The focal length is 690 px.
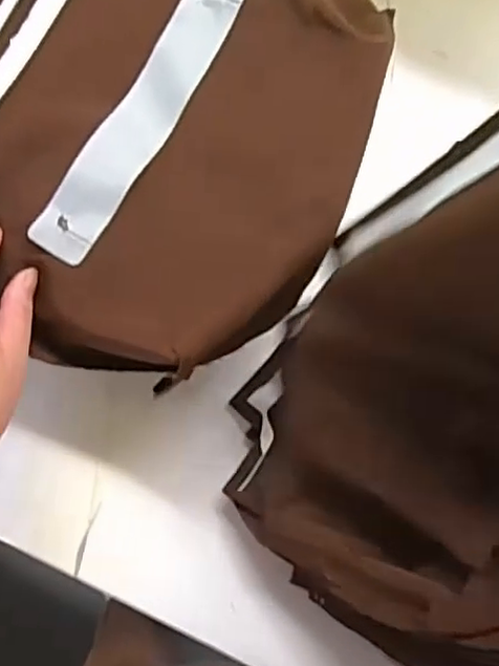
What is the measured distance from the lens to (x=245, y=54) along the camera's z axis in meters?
0.428

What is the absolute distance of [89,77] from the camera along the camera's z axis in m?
0.435

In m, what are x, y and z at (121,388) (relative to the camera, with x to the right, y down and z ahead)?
(-0.085, 0.038, 0.450)

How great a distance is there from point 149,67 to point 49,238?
0.406ft

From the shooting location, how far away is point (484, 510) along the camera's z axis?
1.180ft

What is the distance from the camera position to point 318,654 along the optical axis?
1.386ft

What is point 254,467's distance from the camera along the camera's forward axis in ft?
1.421

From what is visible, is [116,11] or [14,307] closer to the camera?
[14,307]

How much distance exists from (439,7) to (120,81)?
24.7 cm

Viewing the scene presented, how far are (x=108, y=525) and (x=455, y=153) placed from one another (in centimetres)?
29.5

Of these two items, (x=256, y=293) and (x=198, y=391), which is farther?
(x=198, y=391)

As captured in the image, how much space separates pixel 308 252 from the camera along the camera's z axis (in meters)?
0.406

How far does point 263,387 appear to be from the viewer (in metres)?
0.452

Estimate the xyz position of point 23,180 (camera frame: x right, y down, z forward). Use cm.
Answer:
(-13.8, -9.1, 42.5)

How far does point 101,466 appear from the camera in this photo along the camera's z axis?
1.448 feet

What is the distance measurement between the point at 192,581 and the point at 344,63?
0.322 m

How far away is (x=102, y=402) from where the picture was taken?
44.7cm

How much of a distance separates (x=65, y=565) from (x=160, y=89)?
303 mm

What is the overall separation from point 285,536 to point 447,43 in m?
0.367

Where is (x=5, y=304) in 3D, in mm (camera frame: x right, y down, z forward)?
(-139, -15, 388)

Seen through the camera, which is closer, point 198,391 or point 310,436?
point 310,436
